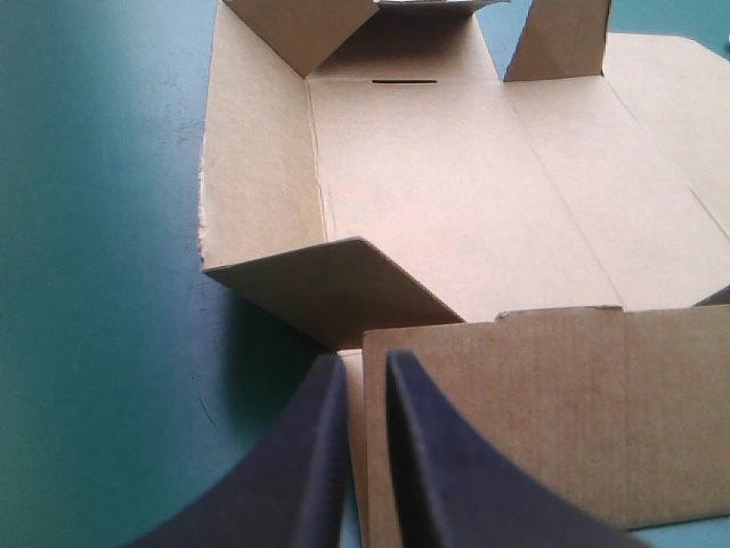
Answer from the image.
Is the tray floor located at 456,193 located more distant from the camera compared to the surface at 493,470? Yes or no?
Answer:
Yes.
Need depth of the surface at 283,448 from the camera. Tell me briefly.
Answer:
I'd say 8.1 centimeters.
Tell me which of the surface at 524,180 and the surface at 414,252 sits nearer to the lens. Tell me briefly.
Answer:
The nearer one is the surface at 414,252.
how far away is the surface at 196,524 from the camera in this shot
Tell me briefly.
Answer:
The depth is 6.3 centimeters.
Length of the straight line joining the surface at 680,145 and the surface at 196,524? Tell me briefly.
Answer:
approx 51.5 centimeters
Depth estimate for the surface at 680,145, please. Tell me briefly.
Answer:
47.6 centimeters or so.
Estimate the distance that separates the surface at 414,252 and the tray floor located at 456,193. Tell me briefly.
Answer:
I'd say 7.1 centimeters.
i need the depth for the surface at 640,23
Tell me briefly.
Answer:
It's 64.3 centimeters away.
